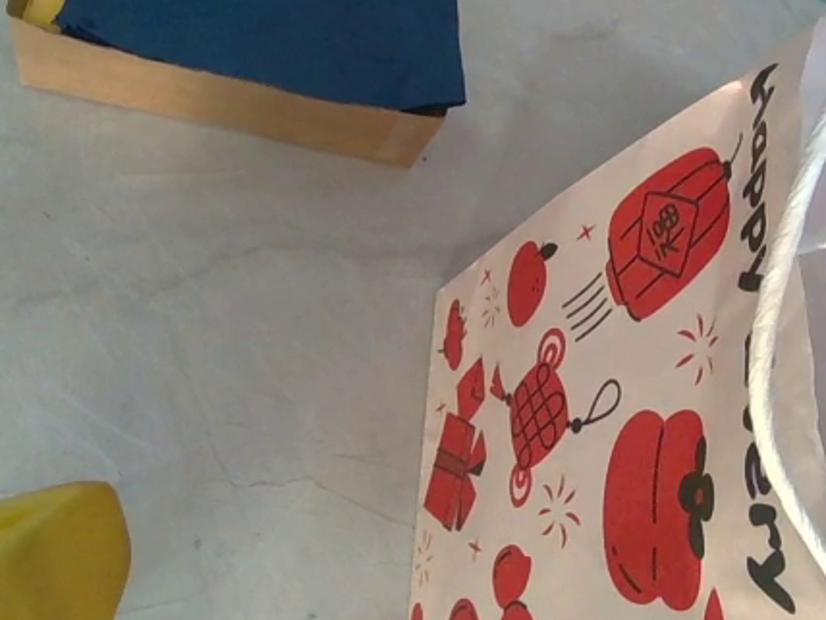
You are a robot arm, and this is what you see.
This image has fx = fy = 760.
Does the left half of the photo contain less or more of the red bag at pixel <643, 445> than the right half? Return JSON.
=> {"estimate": "less"}
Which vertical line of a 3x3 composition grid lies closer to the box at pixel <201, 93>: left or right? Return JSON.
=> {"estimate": "left"}
